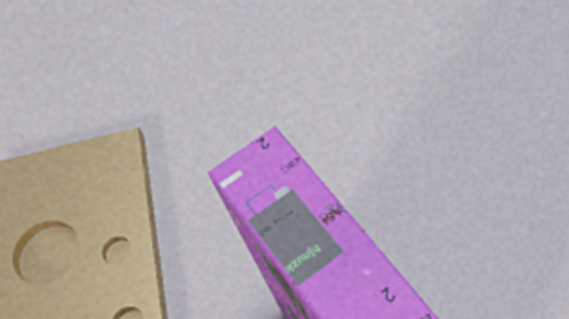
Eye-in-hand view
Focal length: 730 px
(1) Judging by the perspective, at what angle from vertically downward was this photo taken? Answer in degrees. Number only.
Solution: 28
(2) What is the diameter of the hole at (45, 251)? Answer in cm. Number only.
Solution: 3
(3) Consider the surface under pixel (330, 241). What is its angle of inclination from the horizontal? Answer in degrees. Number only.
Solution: 0
